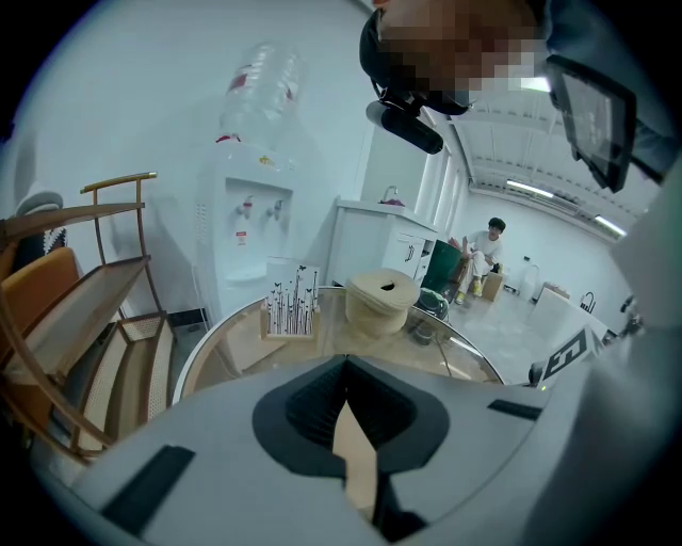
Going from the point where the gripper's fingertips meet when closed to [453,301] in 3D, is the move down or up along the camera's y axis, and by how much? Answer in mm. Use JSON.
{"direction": "down", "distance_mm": 296}

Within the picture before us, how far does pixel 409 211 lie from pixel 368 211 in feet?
0.810

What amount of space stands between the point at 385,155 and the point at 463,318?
1.842 meters

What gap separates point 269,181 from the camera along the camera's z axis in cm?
43.4

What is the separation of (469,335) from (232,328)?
172.8cm

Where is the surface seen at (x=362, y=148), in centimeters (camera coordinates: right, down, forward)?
(16.0, -95.1, 103.7)

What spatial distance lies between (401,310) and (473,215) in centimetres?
511.2

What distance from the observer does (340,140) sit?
0.900 meters

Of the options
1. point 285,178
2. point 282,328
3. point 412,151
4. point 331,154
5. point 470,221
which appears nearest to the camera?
point 282,328

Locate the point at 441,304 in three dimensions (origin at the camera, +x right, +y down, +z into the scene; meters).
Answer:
(0.756, 0.232, 1.093)

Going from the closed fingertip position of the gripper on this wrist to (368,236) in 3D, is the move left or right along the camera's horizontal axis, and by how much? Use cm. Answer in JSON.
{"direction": "right", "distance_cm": 15.4}

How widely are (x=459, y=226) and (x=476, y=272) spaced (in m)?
2.840

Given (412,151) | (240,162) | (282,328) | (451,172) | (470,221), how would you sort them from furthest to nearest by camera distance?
(470,221), (451,172), (412,151), (240,162), (282,328)

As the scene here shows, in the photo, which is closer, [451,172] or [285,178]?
[285,178]

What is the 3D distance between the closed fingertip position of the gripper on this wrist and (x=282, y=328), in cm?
19.5

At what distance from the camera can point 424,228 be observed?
1.145 m

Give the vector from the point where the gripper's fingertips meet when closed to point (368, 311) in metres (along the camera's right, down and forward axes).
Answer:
(0.042, 0.020, 0.190)

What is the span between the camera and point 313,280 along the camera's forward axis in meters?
0.273

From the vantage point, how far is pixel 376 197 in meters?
1.430

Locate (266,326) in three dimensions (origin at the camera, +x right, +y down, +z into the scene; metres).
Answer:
(-0.129, 0.092, 0.256)

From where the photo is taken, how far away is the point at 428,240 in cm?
131.0

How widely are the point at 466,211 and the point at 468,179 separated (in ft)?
2.926

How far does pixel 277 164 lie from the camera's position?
43.1cm

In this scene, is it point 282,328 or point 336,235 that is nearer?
point 282,328

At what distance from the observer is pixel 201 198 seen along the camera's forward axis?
38.1 cm

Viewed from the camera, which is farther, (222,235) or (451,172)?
(451,172)

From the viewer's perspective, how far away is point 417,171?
5.905ft
